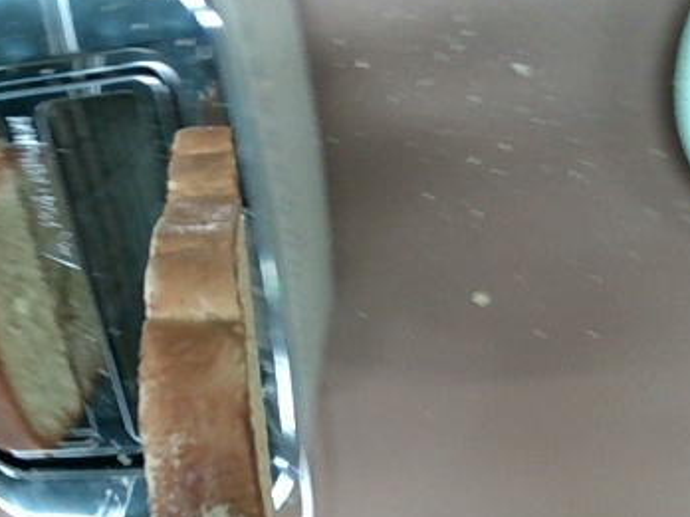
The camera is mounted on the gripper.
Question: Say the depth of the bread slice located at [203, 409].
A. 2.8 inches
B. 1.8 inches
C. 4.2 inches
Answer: C. 4.2 inches

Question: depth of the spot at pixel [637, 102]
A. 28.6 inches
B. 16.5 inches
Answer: B. 16.5 inches

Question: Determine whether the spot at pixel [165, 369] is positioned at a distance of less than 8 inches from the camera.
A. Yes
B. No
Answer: A. Yes

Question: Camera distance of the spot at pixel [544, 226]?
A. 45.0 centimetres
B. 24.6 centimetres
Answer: A. 45.0 centimetres

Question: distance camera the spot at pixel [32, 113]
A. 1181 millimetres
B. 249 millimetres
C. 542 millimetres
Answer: B. 249 millimetres

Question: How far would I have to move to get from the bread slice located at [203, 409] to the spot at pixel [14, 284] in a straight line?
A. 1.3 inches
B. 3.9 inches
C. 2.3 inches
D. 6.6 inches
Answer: D. 6.6 inches

